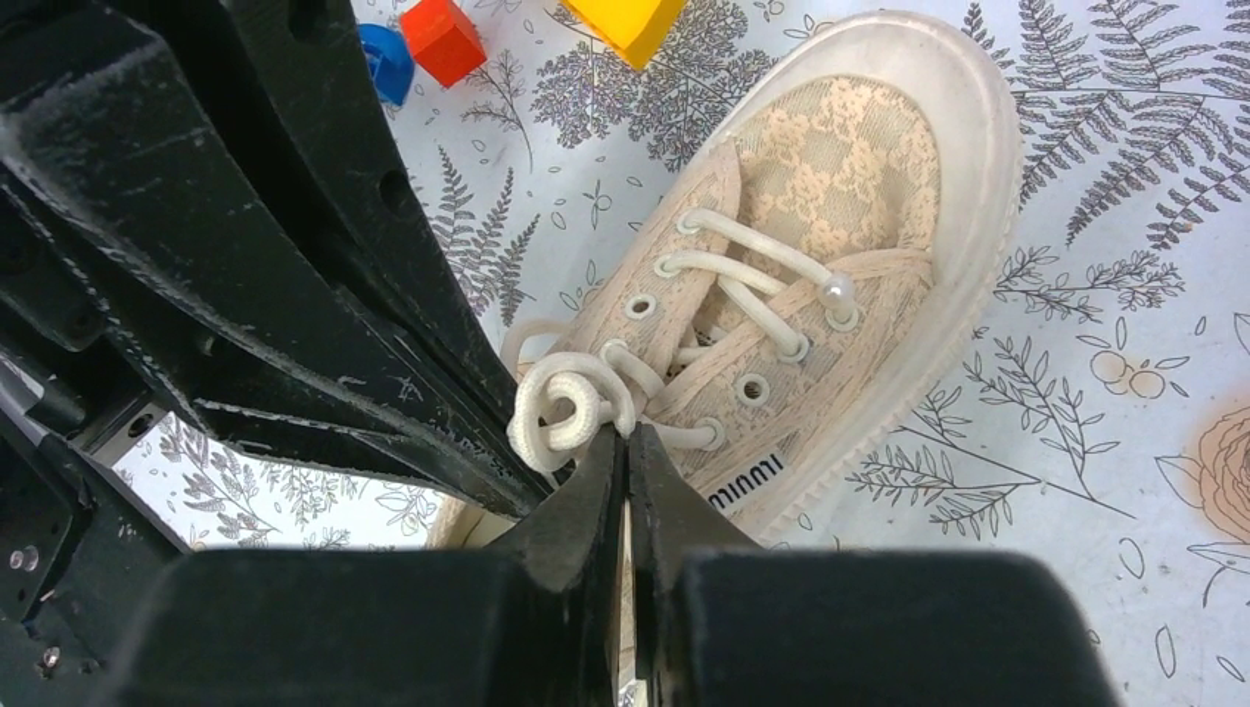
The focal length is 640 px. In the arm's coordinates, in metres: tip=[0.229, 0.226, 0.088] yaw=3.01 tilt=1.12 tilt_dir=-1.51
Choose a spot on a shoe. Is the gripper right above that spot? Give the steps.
Shoe: at (774, 324)
Going straight down, the gripper lands at: (717, 457)
Offset right in the image ≈ 0.032 m
Offset up in the image ≈ 0.030 m
Image right, in the arm's axes = (cos(yaw), sin(yaw)) = (cos(3.01), sin(3.01)) = (-0.991, 0.131)
Image up, in the arm's axes = (-sin(yaw), cos(yaw)) = (-0.131, -0.991)
Move = offset right × image right + offset up × image up = 0.032 × (-0.991, 0.131) + 0.030 × (-0.131, -0.991) = (-0.036, -0.026) m
New position = tip + move = (0.229, 0.226) + (-0.036, -0.026) = (0.193, 0.200) m
Distance to move = √((-0.036)² + (-0.026)²) = 0.044 m
Lined up (within 0.02 m)? 0.044 ≥ 0.02, so no
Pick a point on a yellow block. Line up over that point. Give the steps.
Yellow block: at (627, 36)
Going straight down, the gripper lands at: (717, 457)
Offset right in the image ≈ -0.026 m
Offset up in the image ≈ 0.165 m
Image right, in the arm's axes = (cos(yaw), sin(yaw)) = (cos(3.01), sin(3.01)) = (-0.991, 0.131)
Image up, in the arm's axes = (-sin(yaw), cos(yaw)) = (-0.131, -0.991)
Move = offset right × image right + offset up × image up = -0.026 × (-0.991, 0.131) + 0.165 × (-0.131, -0.991) = (0.004, -0.167) m
New position = tip + move = (0.229, 0.226) + (0.004, -0.167) = (0.233, 0.059) m
Distance to move = √(0.004² + (-0.167)²) = 0.167 m
Lined up before moving (within 0.02 m)? 0.167 ≥ 0.02, so no
